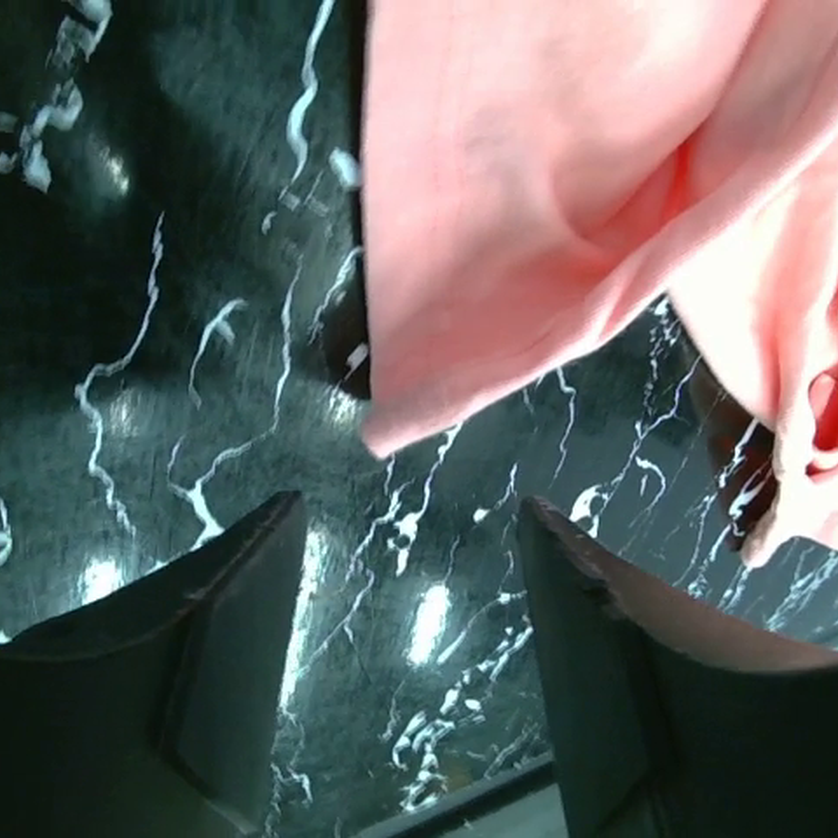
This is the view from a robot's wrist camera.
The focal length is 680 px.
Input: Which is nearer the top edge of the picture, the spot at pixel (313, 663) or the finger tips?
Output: the finger tips
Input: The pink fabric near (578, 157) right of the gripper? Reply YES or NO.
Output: YES
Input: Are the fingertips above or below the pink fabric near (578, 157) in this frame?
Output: below
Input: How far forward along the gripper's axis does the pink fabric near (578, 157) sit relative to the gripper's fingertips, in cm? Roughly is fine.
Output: 8 cm
